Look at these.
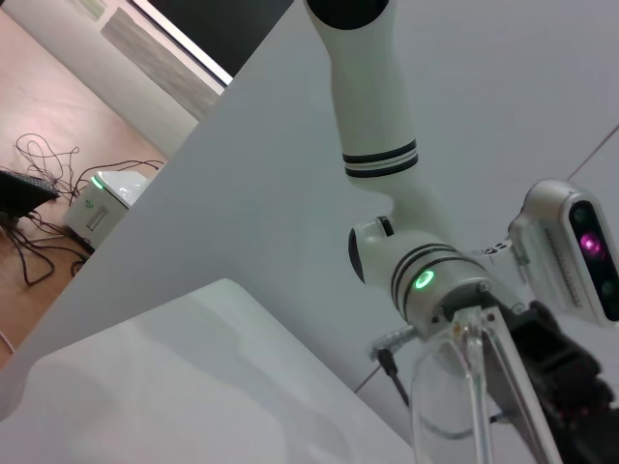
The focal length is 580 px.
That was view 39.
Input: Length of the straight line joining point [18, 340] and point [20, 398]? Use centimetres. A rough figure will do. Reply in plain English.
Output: ~141 cm
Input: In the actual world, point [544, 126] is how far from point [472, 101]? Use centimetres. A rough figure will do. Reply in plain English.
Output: 9 cm
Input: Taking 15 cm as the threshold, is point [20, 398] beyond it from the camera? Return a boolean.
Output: true
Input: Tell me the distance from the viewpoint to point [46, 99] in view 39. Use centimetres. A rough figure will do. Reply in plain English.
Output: I'd estimate 313 cm.
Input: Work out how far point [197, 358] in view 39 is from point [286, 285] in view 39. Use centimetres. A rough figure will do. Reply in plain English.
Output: Around 25 cm.
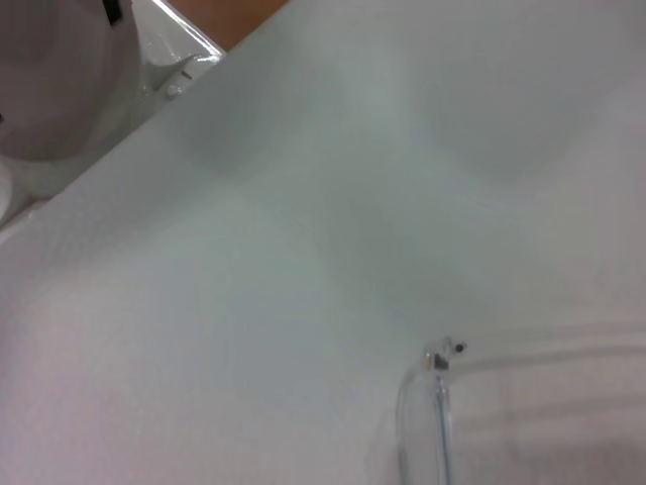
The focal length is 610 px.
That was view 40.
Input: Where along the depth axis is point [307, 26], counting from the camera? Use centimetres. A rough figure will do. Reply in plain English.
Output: Looks like 26 cm.
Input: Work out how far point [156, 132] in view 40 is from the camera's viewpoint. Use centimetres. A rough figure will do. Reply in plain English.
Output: 25 cm.
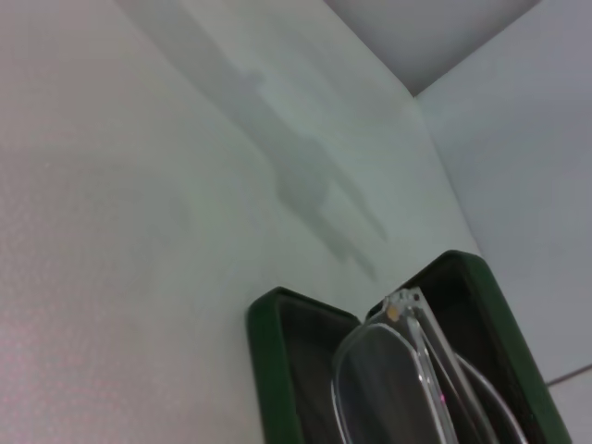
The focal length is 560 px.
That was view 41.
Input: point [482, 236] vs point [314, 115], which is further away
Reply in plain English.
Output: The farther one is point [482, 236].
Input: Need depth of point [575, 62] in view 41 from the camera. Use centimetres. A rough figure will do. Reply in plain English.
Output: I'd say 57 cm.
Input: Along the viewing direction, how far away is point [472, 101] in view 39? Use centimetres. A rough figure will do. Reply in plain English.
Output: The camera is 69 cm from point [472, 101] in view 39.
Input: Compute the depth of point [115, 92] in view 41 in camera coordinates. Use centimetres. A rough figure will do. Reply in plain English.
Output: Looks like 24 cm.
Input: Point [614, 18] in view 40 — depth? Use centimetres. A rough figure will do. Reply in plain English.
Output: 27 cm from the camera.
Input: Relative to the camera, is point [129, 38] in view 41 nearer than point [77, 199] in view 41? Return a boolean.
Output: false
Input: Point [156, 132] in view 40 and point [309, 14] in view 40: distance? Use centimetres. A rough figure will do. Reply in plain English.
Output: Somewhere around 8 cm.
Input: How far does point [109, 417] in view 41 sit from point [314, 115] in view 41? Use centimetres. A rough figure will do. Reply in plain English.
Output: Close to 30 cm.
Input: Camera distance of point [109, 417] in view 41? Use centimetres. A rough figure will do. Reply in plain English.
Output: Approximately 15 cm.
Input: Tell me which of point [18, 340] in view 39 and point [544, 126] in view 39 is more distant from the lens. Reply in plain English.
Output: Point [18, 340] in view 39 is the farther one.
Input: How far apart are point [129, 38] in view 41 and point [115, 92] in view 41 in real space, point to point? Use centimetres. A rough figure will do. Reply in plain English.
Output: Somewhere around 5 cm.
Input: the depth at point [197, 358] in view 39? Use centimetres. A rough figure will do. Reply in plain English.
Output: Depth: 52 cm.
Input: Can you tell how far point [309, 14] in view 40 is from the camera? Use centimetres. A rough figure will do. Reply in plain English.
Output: Depth: 26 cm.
